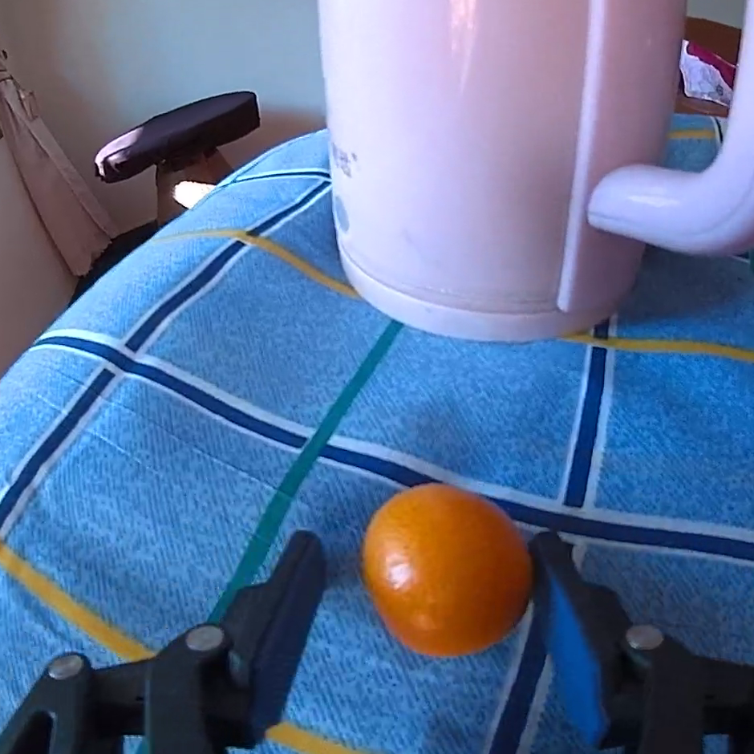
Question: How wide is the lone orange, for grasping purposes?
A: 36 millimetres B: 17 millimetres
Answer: A

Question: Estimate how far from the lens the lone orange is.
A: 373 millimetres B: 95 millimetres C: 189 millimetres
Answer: B

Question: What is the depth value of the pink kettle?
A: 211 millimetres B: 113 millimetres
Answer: B

